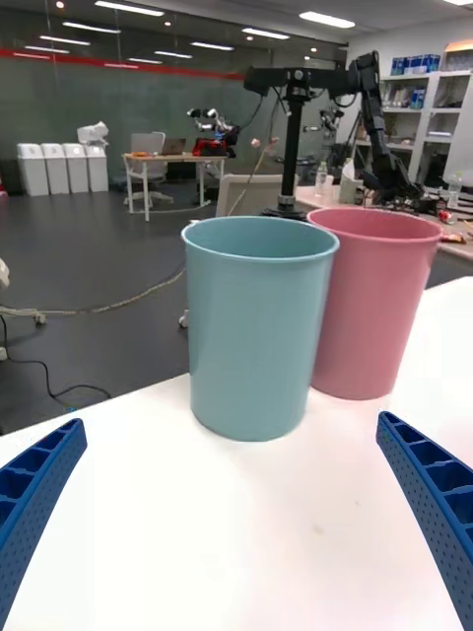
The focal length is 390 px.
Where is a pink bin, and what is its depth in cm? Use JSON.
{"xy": [375, 296], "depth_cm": 44.3}
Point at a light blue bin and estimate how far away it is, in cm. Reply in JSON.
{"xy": [256, 329], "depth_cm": 37.3}
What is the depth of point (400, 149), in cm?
700.4
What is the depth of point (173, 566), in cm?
31.8
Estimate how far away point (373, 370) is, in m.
0.497
